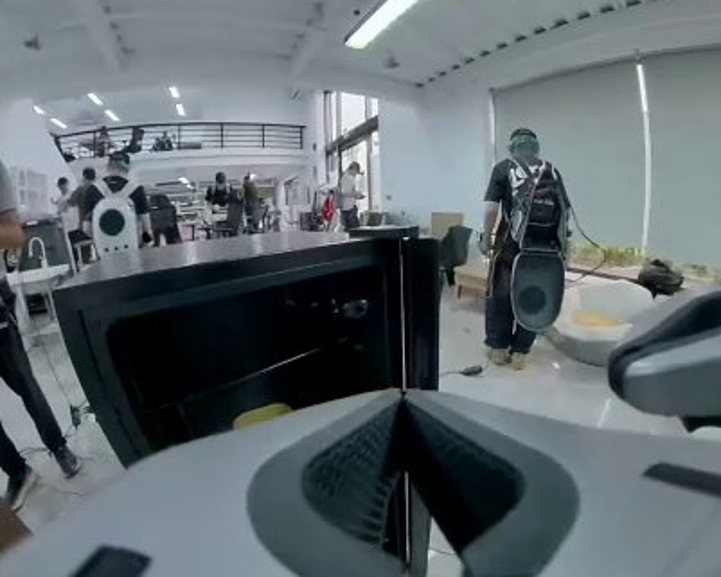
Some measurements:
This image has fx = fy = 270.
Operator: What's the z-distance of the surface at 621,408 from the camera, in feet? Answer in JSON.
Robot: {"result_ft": 4}
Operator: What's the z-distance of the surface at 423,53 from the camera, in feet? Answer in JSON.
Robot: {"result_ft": 8}
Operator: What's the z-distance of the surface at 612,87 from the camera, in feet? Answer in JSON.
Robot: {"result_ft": 5}
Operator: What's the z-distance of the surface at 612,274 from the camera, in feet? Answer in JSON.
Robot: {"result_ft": 7}
